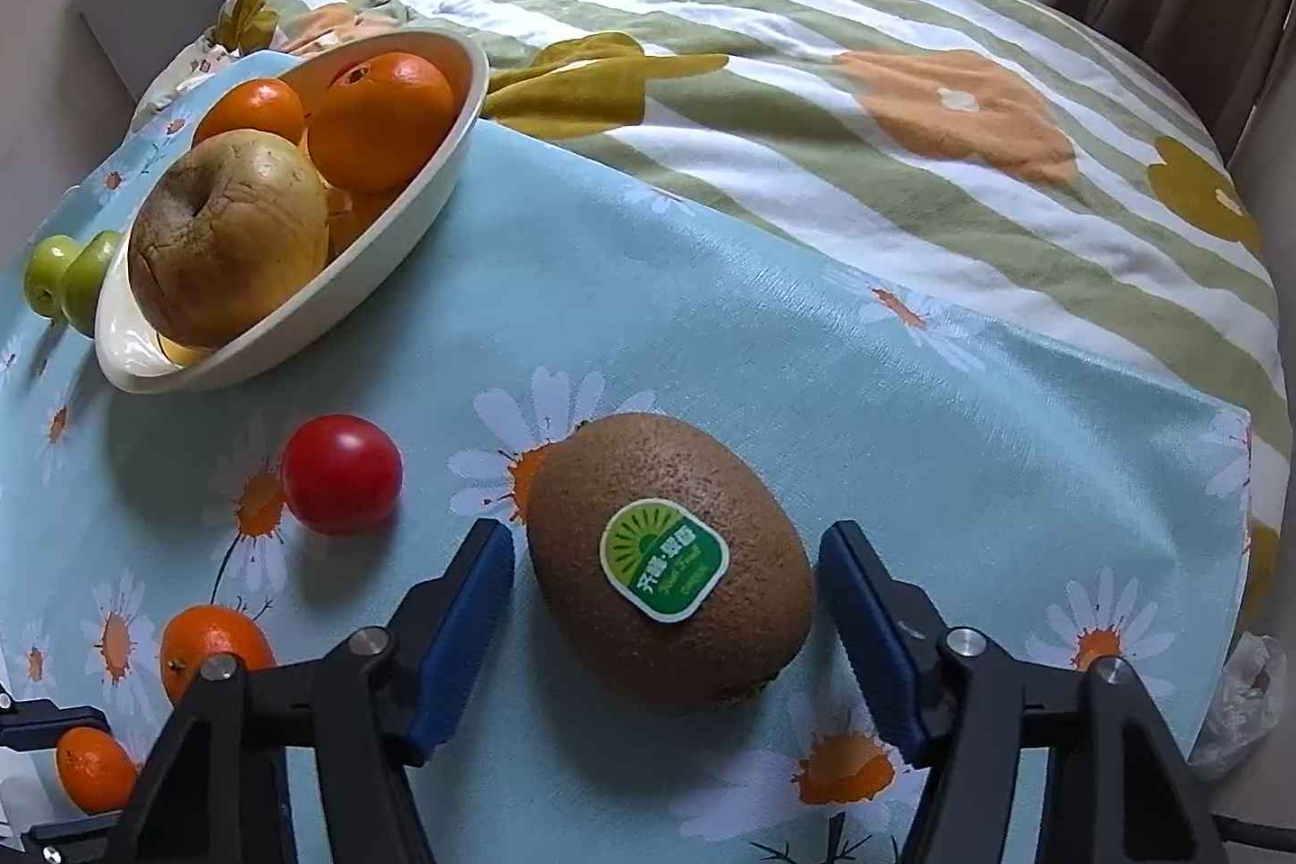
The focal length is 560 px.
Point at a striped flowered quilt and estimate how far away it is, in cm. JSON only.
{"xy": [858, 97], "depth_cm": 46.2}
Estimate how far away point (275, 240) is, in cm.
12.1
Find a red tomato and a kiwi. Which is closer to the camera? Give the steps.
Red tomato: at (337, 464), depth ≈ 11.4 cm
Kiwi: at (707, 659), depth ≈ 8.6 cm
Comparison: 8.6 < 11.4
Closer: kiwi
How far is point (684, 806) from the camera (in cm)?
9.7
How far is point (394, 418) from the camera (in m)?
0.146
